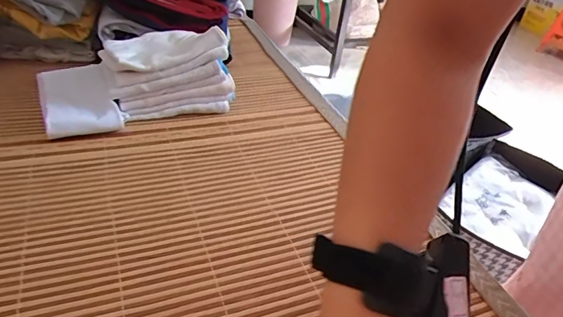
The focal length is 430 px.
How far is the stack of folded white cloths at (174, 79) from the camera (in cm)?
60.3
